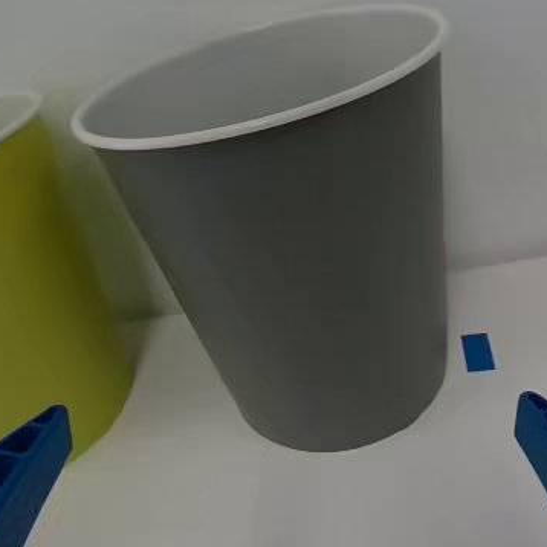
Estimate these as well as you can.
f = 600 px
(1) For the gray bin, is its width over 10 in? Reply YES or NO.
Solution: NO
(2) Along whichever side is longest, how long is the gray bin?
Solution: About 10.6 in.
